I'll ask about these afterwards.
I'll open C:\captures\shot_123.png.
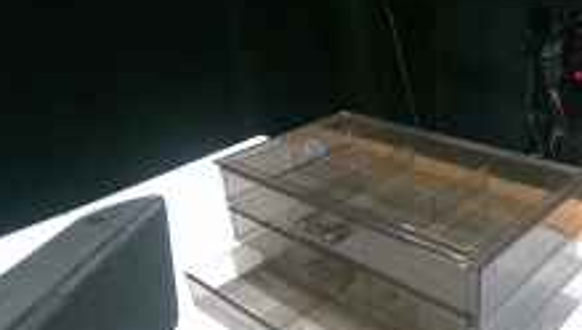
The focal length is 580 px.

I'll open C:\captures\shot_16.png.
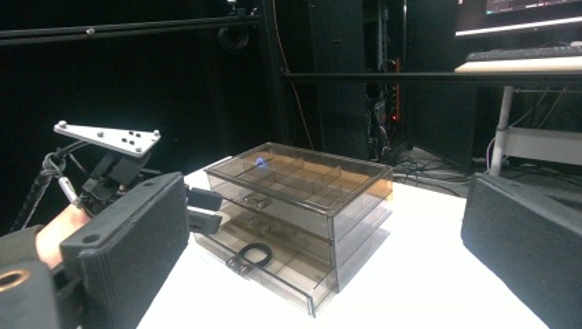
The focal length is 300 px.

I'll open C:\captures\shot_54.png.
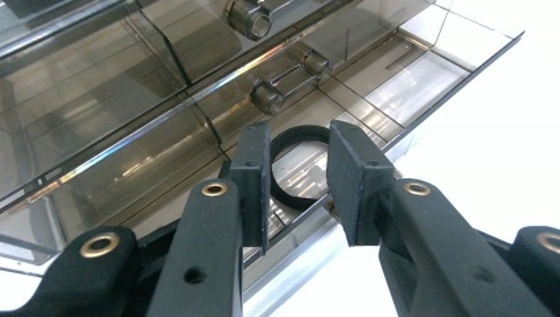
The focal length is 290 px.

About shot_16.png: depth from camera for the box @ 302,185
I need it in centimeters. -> Maybe 41.2 centimetres.
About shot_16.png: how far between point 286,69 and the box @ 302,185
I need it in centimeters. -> My estimate is 117.5 centimetres.
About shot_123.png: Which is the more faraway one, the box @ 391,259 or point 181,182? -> It's point 181,182.
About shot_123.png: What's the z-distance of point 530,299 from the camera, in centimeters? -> 31.9 centimetres, roughly.
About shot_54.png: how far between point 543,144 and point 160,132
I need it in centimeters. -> That's roughly 18.2 centimetres.
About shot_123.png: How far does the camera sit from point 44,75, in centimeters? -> Somewhere near 112.4 centimetres.
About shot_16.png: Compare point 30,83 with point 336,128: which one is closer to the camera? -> It looks like point 30,83 is nearer.
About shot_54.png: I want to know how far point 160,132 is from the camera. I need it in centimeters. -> Depth: 10.1 centimetres.
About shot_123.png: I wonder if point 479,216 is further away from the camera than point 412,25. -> Nope
